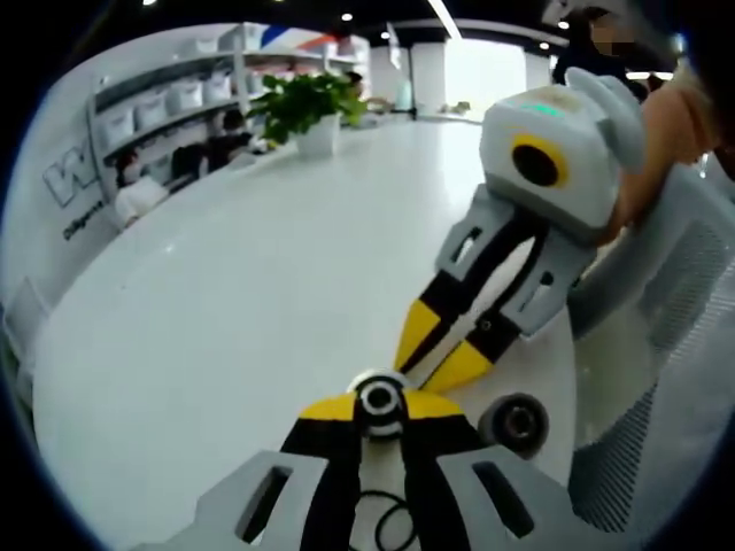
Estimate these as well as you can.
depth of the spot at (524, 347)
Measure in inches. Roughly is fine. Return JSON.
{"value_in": 6}
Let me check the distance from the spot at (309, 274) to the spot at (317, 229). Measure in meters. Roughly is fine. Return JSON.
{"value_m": 0.09}
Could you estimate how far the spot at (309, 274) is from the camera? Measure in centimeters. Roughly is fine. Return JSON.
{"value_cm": 24}
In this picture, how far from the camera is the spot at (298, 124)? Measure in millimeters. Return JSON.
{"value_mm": 559}
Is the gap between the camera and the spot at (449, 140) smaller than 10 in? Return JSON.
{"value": false}
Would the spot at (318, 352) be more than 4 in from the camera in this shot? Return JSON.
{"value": true}
